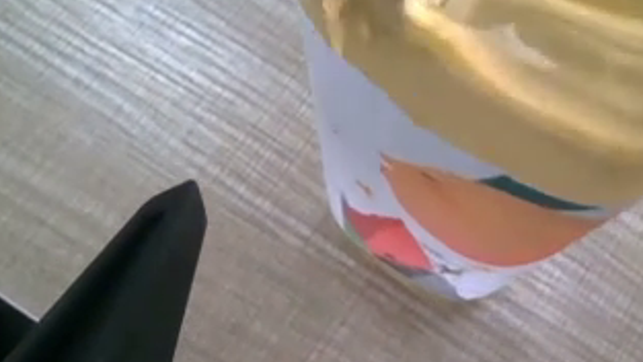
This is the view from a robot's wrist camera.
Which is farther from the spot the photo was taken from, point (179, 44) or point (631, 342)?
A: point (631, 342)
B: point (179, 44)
B
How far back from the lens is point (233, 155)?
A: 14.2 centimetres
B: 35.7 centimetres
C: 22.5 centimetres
C
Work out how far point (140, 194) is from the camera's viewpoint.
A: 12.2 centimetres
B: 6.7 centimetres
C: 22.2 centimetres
C
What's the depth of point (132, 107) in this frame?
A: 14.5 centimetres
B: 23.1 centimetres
B
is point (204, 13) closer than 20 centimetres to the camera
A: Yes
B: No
B
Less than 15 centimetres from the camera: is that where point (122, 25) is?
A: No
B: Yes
A
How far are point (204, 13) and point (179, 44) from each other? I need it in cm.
1.4 centimetres
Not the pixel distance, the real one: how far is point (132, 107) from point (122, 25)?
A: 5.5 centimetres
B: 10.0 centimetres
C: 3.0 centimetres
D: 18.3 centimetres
C
